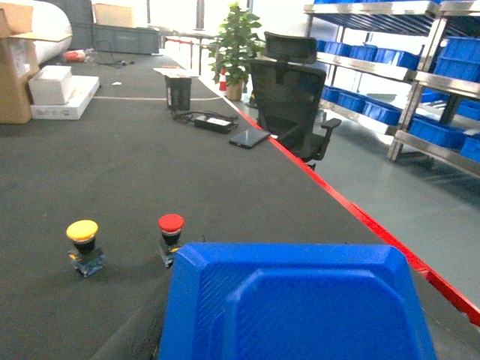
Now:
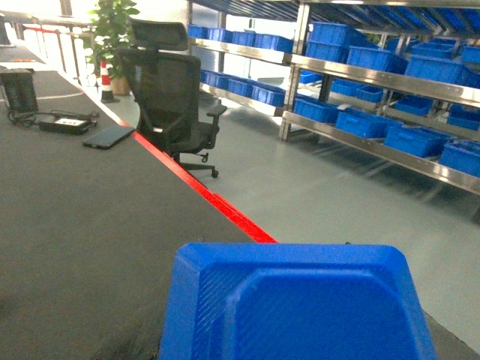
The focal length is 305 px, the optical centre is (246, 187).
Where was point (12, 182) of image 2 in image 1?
[182, 167]
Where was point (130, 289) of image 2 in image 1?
hidden
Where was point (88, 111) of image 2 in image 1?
[229, 114]
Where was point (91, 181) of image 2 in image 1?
[241, 175]
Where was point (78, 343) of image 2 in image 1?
hidden
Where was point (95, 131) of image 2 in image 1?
[237, 132]
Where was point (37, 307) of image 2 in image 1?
hidden
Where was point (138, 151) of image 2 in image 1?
[276, 154]
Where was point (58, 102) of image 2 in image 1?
[203, 103]
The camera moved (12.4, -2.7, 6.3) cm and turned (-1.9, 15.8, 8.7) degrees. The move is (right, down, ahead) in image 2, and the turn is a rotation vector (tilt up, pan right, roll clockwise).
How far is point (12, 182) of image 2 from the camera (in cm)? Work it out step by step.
Match in image 1: (182, 167)
Lens distortion: small
Corrected for the turn = (182, 167) rotated by (1.9, -15.8, -8.7) degrees = (83, 172)
Disparity in x = 83 - 12 = 71 px
Pixels from centre = 83 - 246 = -163 px
Depth = (focal length * move right - pixels from centre * move ahead) / disparity = (305 * 12.4 - (-163) * 6.3) / 71 = (3782 - (-1026.9)) / 71 = 4808.9 / 71 = 67.7 cm
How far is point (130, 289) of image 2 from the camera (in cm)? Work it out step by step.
Match in image 1: hidden, so can't triangulate
Estimated depth: about 44.0 cm
